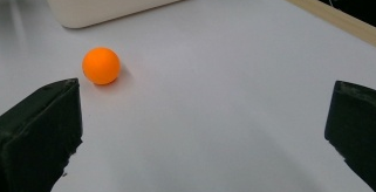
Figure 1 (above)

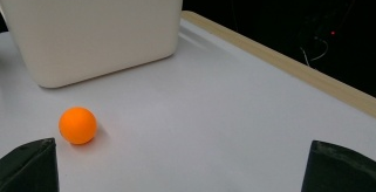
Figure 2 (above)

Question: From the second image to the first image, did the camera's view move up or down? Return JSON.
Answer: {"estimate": "down"}

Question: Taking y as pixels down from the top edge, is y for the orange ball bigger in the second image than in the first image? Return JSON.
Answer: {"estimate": "yes"}

